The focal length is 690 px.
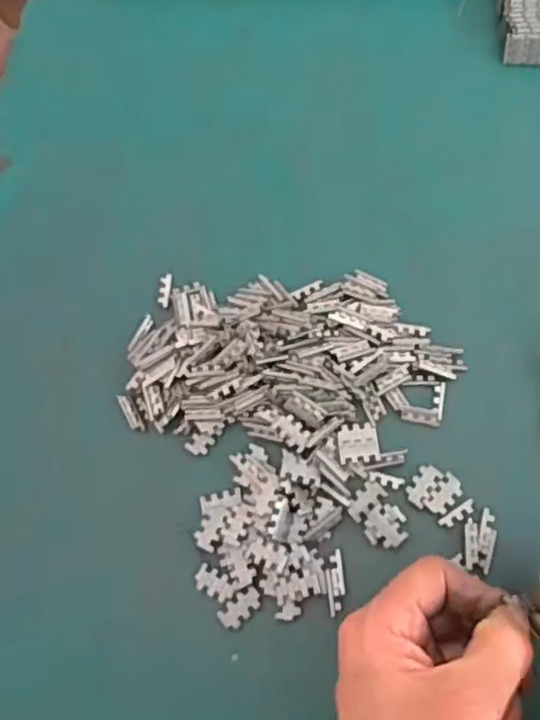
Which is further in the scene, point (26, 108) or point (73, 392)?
point (26, 108)

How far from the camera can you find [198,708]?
369 mm

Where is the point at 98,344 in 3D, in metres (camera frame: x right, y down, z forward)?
(-0.103, -0.012, 0.445)

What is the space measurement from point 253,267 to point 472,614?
0.245m

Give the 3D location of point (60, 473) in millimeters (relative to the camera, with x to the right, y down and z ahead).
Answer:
(-113, 60, 413)

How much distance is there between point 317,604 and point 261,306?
16.3 cm

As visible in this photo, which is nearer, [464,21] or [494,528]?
[494,528]

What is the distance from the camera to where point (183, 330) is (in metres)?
0.411

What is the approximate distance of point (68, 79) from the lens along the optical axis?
0.484 m

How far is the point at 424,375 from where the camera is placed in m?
0.390

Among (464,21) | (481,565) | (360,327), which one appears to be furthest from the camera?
(464,21)

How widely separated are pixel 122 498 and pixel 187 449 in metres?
0.042

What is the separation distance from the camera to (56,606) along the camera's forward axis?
1.309 feet

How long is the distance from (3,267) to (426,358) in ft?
0.901

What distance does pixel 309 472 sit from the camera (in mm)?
379

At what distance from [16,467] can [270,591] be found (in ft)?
0.519

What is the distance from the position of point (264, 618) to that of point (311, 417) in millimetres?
101

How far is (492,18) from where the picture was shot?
44.6 cm

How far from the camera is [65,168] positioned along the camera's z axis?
47.7 centimetres

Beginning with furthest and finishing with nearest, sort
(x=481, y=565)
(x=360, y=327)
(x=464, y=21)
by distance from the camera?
(x=464, y=21), (x=360, y=327), (x=481, y=565)

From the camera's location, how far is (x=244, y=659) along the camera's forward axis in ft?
1.214

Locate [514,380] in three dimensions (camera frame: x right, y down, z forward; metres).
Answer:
(0.140, 0.012, 0.384)

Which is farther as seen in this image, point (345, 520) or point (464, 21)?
point (464, 21)
